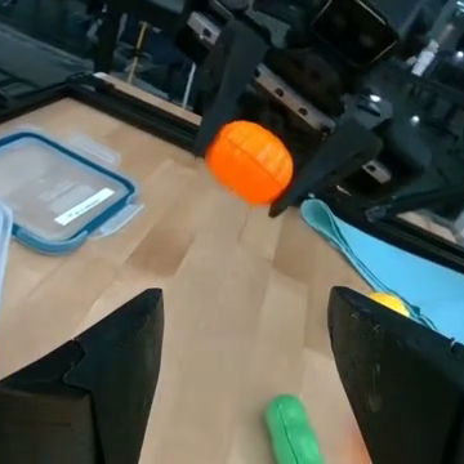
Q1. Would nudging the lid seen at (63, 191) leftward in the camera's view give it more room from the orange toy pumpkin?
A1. Yes.

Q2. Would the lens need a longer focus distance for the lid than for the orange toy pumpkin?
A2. Yes.

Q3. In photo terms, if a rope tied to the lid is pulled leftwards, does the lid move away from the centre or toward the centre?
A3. Away from the centre.

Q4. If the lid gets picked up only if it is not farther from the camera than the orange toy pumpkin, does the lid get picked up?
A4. No.

